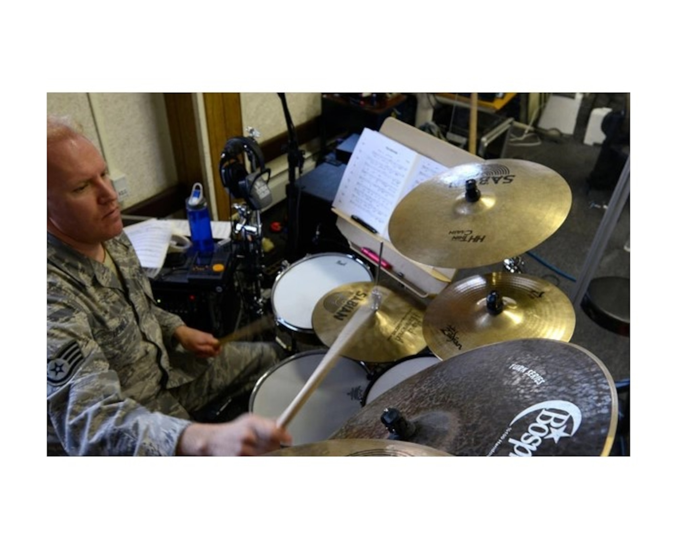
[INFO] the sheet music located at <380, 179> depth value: 207.3 centimetres
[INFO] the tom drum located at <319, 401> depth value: 170.8 centimetres
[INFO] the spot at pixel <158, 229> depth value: 215.4 centimetres
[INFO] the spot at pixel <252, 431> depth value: 130.4 centimetres
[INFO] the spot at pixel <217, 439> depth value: 131.1 centimetres
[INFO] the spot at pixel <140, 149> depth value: 253.1 centimetres
